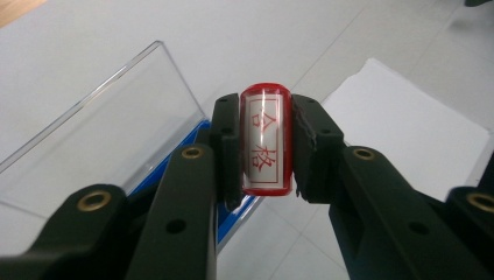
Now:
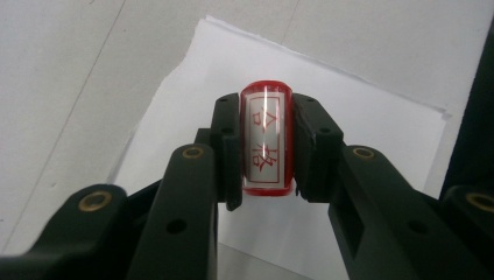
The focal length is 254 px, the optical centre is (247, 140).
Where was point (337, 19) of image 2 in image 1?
[435, 76]
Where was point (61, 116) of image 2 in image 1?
[296, 77]
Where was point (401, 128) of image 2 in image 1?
[464, 132]
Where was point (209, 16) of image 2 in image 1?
[373, 58]
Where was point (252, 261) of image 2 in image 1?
hidden
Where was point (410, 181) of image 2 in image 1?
[467, 158]
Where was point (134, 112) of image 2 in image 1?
[331, 86]
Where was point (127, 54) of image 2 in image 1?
[332, 61]
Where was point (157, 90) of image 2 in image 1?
[344, 80]
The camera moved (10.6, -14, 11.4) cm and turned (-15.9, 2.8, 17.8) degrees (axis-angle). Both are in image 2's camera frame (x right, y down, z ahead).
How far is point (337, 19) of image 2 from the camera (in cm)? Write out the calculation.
In image 1: (435, 76)
Lens distortion: small
Without the rotation = (435, 76) rotated by (15.9, -2.8, -17.8) degrees = (400, -65)
Parallax in y = -65 - 19 = -84 px
Pixels from centre = -65 - 140 = -205 px
Depth = (focal length × move down - pixels from centre × move ahead) / parallax = (254 × (-14) - (-205) × 11.4) / (-84) = (-3556 - (-2337)) / (-84) = -1219 / (-84) = 14.5 cm
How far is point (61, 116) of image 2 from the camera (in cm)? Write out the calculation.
In image 1: (296, 77)
Lens distortion: small
Without the rotation = (296, 77) rotated by (15.9, -2.8, -17.8) degrees = (253, -16)
Parallax in x = 253 - 61 = 192 px
Pixels from centre = 253 - 247 = 6 px
Depth = (focal length × move right - pixels from centre × move ahead) / parallax = (254 × 10.6 - 6 × 11.4) / 192 = (2692.4 - 68.4) / 192 = 2624 / 192 = 13.7 cm
